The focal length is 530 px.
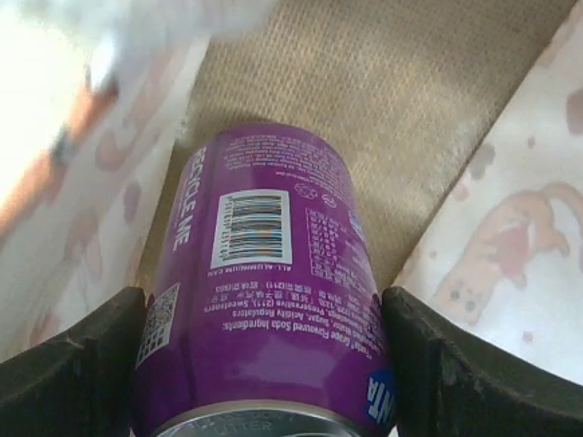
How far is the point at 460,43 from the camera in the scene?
0.654 ft

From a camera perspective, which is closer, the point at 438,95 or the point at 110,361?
the point at 110,361

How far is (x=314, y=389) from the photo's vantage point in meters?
0.100

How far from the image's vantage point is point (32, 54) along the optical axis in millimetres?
193

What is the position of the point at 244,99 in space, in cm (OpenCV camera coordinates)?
(-1.8, -4.6, 20.7)

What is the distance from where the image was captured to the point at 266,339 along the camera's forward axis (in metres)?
0.105

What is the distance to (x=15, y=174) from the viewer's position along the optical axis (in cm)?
21.9

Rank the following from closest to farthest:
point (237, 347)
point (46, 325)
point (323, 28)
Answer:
point (237, 347) → point (46, 325) → point (323, 28)

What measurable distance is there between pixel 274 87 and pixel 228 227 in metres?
0.089

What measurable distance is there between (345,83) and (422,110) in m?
0.033

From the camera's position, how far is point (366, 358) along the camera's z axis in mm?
115

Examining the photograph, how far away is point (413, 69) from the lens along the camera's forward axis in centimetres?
20.3

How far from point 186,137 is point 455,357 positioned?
0.498ft

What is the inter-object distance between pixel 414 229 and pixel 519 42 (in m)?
0.087

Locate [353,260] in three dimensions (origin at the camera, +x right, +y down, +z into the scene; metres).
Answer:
(0.016, 0.011, 0.137)

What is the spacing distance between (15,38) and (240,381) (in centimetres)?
16.1

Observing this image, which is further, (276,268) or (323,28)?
(323,28)

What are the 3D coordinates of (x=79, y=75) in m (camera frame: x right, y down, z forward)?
(-0.080, -0.054, 0.198)

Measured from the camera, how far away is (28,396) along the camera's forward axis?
2.86 inches

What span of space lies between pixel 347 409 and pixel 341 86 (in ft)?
0.447

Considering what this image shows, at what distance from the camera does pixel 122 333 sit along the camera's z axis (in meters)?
0.115

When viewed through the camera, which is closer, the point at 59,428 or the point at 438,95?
the point at 59,428

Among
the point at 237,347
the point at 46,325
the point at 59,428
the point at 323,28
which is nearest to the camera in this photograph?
the point at 59,428
